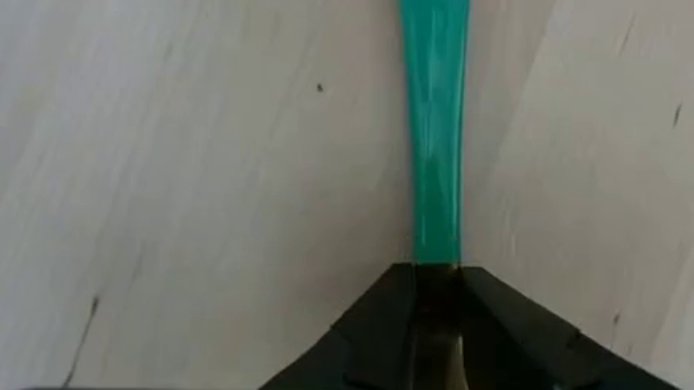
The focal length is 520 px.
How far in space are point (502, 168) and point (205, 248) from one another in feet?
0.173

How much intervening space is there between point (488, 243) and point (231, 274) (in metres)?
0.044

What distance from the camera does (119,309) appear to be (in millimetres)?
89

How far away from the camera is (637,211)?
0.089 m

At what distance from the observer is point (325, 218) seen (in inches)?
3.45

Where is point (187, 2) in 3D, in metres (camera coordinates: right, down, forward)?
(-0.027, -0.032, 0.088)

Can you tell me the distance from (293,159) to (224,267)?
0.022 metres

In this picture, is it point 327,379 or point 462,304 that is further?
point 462,304

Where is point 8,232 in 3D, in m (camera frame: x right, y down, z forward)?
(-0.057, 0.006, 0.089)

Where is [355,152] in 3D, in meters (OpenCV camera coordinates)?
(0.002, -0.007, 0.088)

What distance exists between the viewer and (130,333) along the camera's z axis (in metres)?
0.089

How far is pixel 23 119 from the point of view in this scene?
0.088 metres

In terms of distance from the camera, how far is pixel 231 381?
0.292 feet

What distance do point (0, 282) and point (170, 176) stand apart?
0.034m

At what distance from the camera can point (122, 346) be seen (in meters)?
0.089

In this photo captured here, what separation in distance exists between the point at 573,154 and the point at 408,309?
40mm

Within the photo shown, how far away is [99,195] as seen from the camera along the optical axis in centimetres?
8.8

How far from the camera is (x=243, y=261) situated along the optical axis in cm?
8.8

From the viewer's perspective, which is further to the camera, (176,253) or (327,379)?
(176,253)
